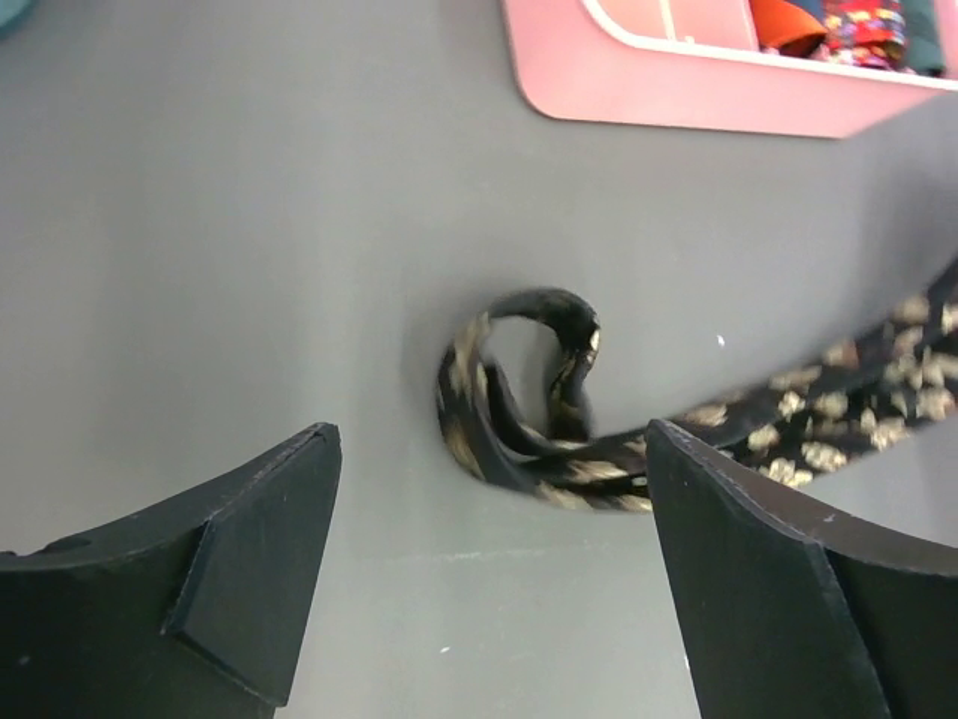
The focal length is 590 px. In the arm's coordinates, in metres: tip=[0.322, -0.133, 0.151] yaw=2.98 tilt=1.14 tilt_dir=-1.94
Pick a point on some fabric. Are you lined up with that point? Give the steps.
Fabric: pixel (789, 26)
Where the gripper would land if it went straight down: (376, 462)
Gap right in the picture ≈ 0.196 m
Gap up in the picture ≈ 0.233 m
Picture right, in the arm's axes = (cos(yaw), sin(yaw)) = (cos(2.98), sin(2.98)) = (-0.987, 0.161)
Picture up, in the arm's axes = (-sin(yaw), cos(yaw)) = (-0.161, -0.987)
Move = gap right · picture right + gap up · picture up = 0.196 · (-0.987, 0.161) + 0.233 · (-0.161, -0.987) = (-0.231, -0.198) m
Target = tip + move = (0.322, -0.133) + (-0.231, -0.198) = (0.091, -0.331) m
Distance to move = √((-0.231)² + (-0.198)²) = 0.304 m
Lined up (within 0.02 m)? 0.304 ≥ 0.02, so no
